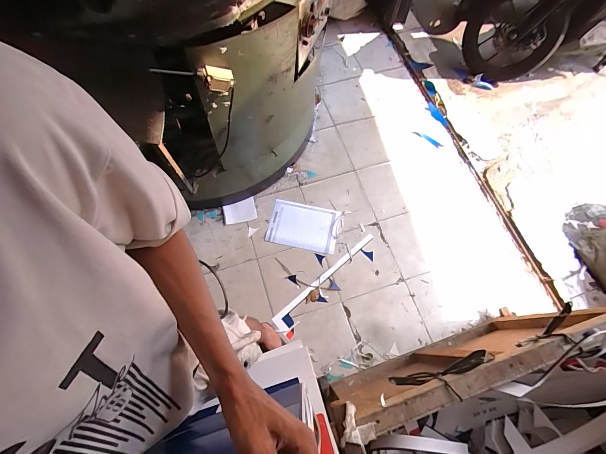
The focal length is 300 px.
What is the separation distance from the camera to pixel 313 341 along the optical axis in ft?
4.184

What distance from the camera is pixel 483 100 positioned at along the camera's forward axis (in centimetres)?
174.3

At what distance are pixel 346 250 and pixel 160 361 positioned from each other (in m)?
1.155

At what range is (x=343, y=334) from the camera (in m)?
1.286

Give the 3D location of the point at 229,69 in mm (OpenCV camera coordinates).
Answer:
(-191, -408, 777)

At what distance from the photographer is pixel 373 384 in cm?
114.6

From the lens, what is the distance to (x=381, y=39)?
5.978ft

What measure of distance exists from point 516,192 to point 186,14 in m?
1.624

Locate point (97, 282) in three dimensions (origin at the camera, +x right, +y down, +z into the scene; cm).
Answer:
(-12.6, 3.4, 18.4)

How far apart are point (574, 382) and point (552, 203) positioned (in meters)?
1.129

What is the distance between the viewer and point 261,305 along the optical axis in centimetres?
131.9

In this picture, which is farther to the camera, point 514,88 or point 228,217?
point 514,88

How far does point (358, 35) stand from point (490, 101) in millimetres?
859

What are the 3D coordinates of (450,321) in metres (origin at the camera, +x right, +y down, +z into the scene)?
(0.638, 0.409, 1.299)

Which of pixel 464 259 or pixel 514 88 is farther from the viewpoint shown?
pixel 514 88

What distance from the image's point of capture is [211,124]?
977mm

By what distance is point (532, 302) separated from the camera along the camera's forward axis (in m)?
1.328

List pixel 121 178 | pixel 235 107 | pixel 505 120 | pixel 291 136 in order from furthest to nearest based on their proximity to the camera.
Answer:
pixel 505 120 → pixel 291 136 → pixel 235 107 → pixel 121 178

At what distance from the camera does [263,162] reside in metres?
1.299

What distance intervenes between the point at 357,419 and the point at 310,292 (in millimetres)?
721

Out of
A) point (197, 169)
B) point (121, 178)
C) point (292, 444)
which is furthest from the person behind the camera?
point (197, 169)

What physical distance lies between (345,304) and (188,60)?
1059mm

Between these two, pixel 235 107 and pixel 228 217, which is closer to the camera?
pixel 235 107
